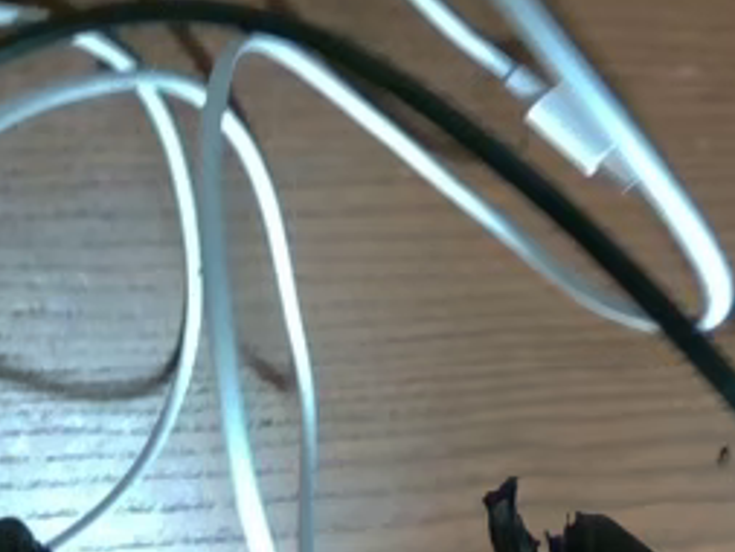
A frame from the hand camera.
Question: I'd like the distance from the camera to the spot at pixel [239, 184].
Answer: 17.8 cm.

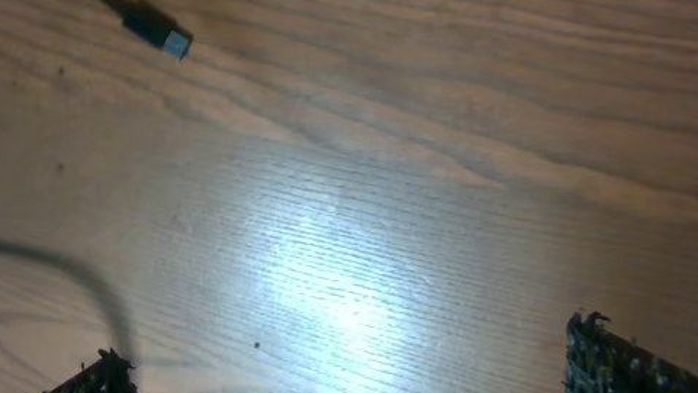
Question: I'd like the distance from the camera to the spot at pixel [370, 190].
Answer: 27.8 cm.

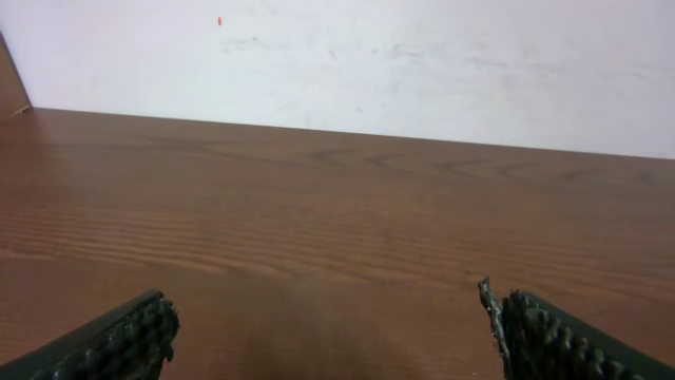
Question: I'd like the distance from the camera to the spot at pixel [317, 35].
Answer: 53.6 cm.

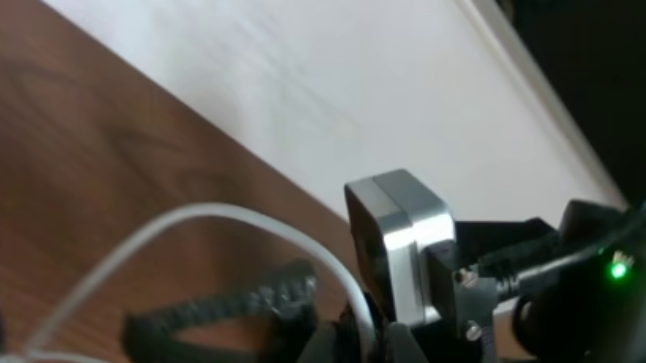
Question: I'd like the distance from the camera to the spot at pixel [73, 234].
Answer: 50.1 cm.

